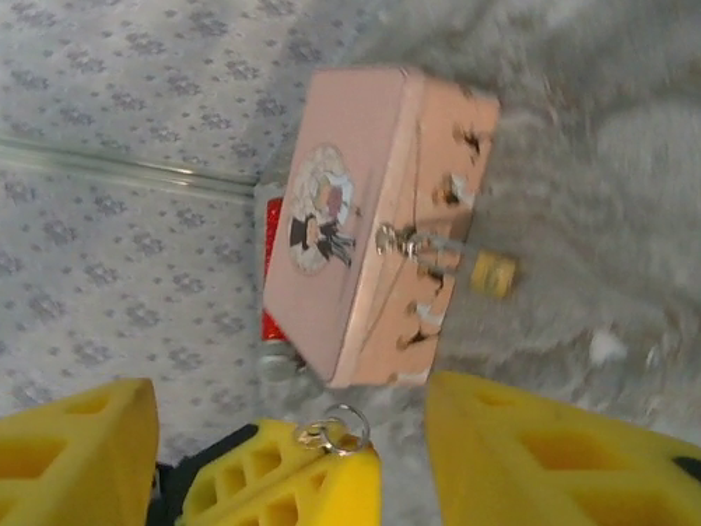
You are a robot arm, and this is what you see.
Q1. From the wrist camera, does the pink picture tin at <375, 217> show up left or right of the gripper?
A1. right

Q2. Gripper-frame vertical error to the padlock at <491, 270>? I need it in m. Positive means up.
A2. -0.129

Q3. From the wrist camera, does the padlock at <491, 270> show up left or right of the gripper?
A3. right

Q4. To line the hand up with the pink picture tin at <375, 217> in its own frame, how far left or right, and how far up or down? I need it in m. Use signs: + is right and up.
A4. 0.063, -0.107

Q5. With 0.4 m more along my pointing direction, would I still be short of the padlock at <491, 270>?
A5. No.

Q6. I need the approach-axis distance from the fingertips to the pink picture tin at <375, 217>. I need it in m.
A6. 0.274

